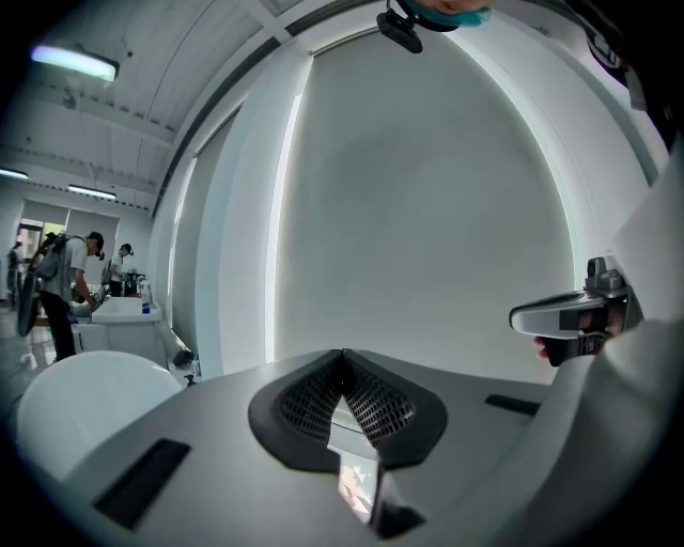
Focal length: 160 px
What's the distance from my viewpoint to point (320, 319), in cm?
Roughly 40.9 cm
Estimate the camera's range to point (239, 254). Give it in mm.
Roughly 413 mm
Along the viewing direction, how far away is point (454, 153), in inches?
Roughly 11.1 in
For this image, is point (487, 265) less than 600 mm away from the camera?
Yes
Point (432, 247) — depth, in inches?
Roughly 12.0 in
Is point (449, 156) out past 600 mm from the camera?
No
